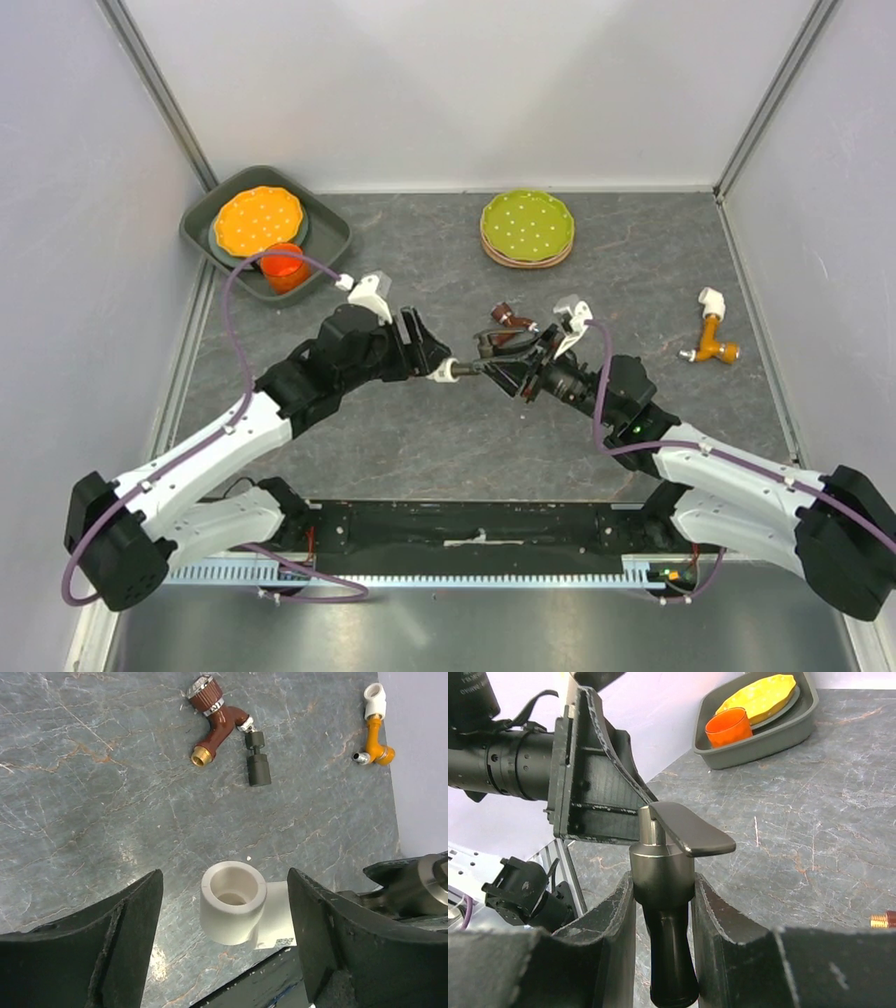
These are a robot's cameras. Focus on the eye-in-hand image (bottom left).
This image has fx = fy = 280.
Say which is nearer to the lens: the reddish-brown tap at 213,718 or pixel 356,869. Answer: The reddish-brown tap at 213,718 is closer.
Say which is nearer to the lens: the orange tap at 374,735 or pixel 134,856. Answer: Pixel 134,856 is closer.
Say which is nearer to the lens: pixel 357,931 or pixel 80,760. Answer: Pixel 357,931 is closer.
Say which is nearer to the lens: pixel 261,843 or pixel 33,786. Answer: Pixel 33,786 is closer.
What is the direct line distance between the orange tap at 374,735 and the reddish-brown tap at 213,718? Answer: It's about 386 millimetres.
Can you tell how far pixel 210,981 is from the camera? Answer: Somewhere near 343 millimetres.
